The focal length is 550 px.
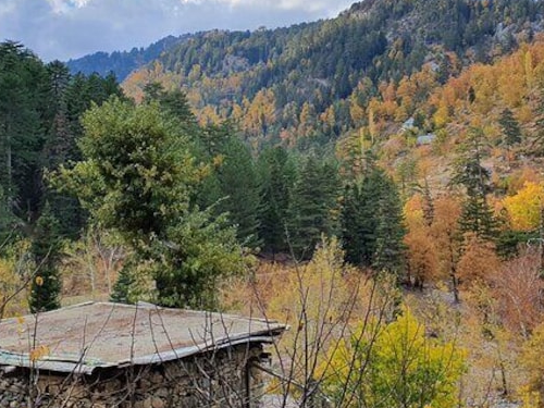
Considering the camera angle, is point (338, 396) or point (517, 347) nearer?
point (338, 396)

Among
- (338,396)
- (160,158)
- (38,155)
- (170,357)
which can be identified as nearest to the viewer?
(338,396)

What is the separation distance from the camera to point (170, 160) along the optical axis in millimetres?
14161

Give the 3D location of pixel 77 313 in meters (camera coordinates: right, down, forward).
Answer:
(-3.78, 2.15, 10.98)

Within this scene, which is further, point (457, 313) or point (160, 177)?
point (457, 313)

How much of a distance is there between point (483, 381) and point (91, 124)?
60.5 ft

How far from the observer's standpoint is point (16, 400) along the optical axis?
818 centimetres

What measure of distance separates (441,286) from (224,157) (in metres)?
18.5

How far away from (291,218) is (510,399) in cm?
2065

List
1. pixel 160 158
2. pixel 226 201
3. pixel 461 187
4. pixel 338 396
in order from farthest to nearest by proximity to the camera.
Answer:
pixel 461 187
pixel 226 201
pixel 160 158
pixel 338 396

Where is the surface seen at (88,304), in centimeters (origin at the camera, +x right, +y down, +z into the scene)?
(-386, 212, 1188)

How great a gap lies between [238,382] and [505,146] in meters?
78.1

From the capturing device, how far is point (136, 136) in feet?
45.5

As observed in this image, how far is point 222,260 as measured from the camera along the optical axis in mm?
14246

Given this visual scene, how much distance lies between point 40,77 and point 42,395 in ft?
161

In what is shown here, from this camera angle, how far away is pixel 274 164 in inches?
1896

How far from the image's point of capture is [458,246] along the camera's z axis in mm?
40577

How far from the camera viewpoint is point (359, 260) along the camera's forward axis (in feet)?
138

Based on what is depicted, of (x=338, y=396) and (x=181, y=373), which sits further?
(x=181, y=373)

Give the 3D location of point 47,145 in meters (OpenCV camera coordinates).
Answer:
(-17.32, -4.53, 43.88)

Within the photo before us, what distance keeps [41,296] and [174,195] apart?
392 inches

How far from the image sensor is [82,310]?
1127 cm

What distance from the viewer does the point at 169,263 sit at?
14042mm
